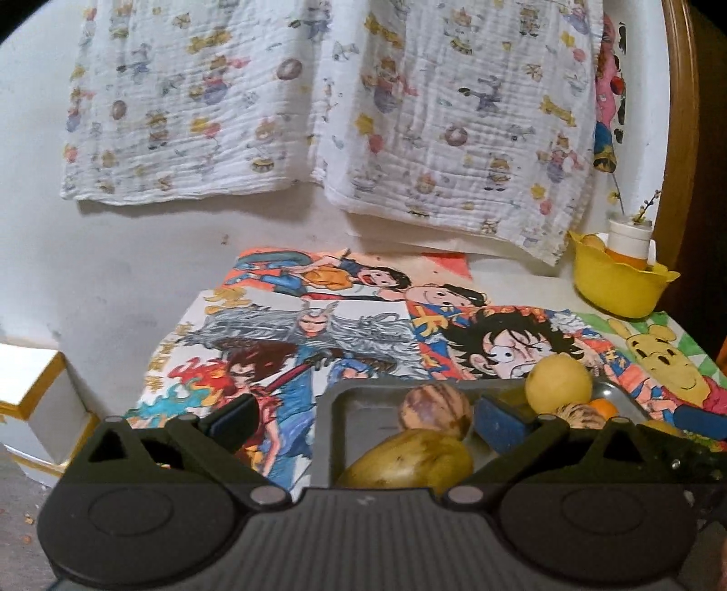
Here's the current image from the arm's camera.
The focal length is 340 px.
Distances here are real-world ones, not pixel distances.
The estimated distance from the spot at pixel (x=253, y=278) to the spot at pixel (x=432, y=560) is forty-four centimetres.
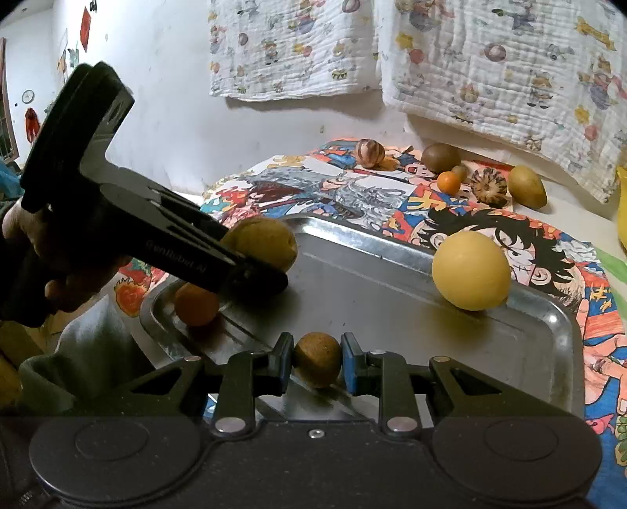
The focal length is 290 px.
The estimated distance from the spot at pixel (x=392, y=275) to the spot at pixel (x=442, y=306) is five centimetres.
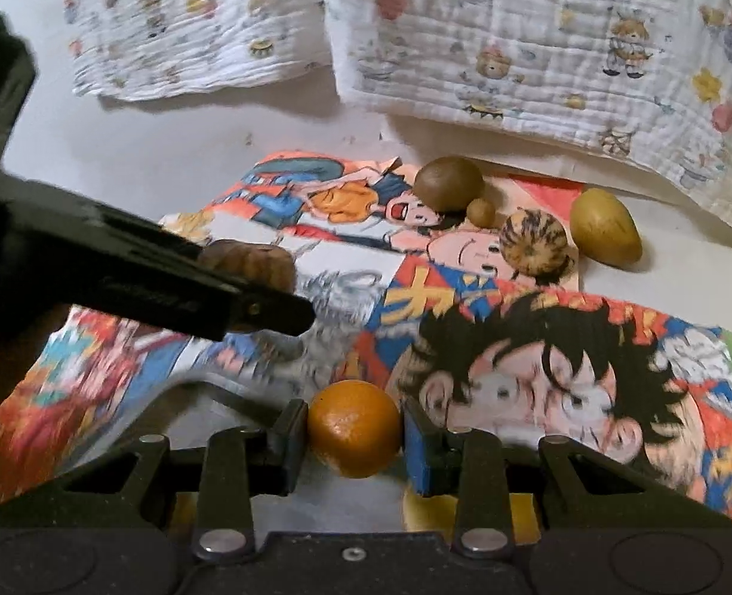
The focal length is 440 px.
The estimated distance from the spot at pixel (x=386, y=85) to the spot at pixel (x=406, y=274) is seventeen centimetres.
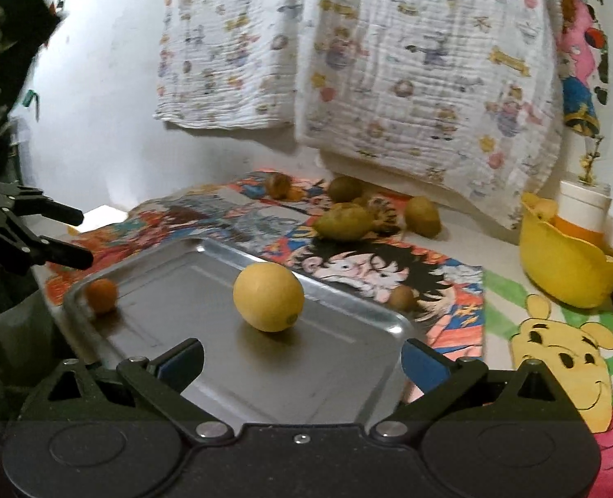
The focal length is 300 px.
The estimated distance from the spot at pixel (x=415, y=170) to the spot at pixel (x=361, y=43) is twenty-five centimetres.
